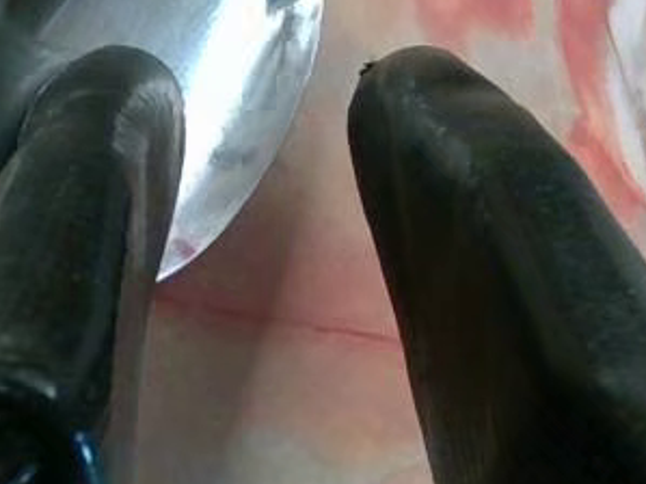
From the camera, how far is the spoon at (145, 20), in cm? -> The z-distance from the camera to the spoon at (145, 20) is 11.3 centimetres.
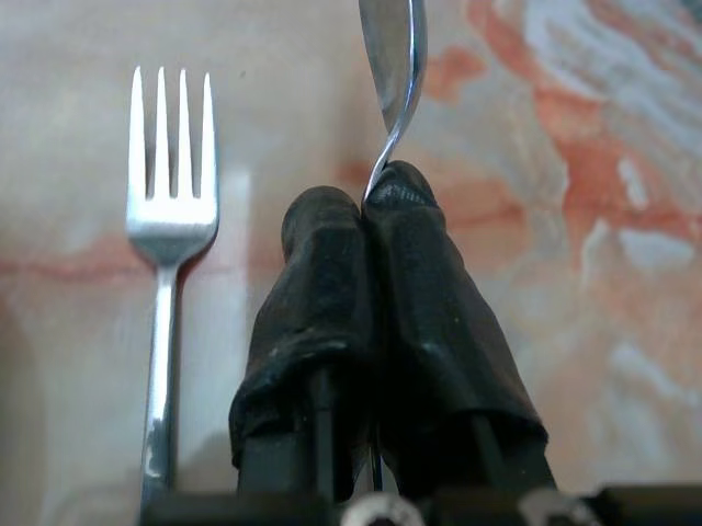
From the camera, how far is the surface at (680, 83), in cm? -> The z-distance from the camera to the surface at (680, 83) is 23.2 centimetres.
